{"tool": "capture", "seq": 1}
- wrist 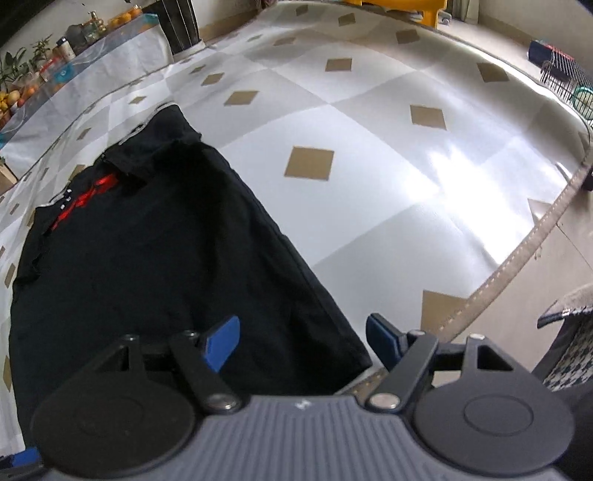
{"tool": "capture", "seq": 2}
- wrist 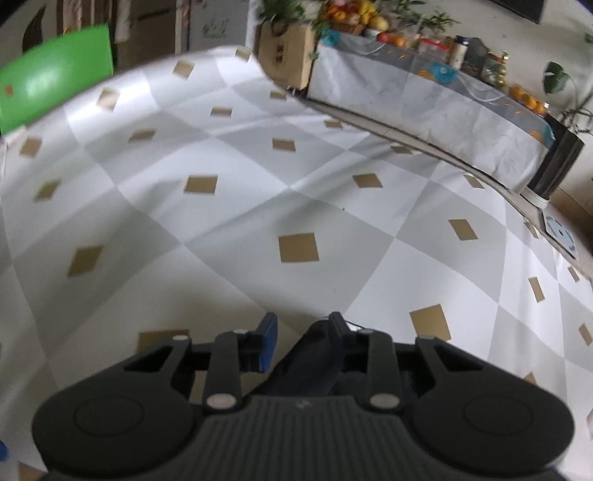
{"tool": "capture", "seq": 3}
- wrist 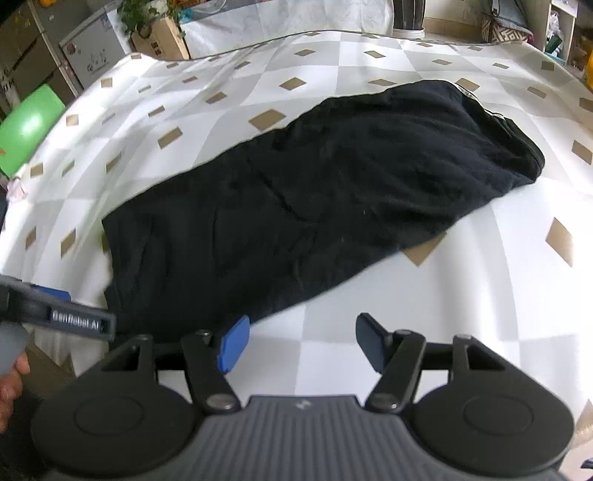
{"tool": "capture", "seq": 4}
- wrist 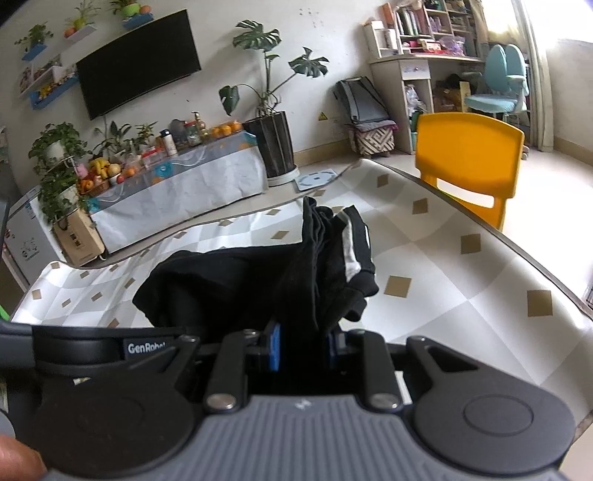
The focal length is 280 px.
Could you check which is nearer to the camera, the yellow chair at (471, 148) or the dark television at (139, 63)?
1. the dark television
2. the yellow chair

2.

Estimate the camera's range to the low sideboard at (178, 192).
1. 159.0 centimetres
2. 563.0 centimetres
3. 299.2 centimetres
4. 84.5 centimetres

1.

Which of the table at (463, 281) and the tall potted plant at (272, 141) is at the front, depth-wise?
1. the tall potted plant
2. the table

2.

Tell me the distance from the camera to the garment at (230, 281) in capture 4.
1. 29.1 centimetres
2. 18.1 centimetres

2.

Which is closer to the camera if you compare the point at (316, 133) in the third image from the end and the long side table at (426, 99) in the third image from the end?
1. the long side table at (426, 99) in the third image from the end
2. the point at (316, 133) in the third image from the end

2.

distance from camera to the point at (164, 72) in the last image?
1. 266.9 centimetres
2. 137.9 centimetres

2.

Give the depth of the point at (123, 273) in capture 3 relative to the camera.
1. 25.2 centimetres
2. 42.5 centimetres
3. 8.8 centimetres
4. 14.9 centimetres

1.

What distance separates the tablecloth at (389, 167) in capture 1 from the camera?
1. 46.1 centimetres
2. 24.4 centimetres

2.

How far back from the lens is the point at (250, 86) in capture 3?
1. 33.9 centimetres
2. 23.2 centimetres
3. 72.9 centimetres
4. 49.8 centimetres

4.

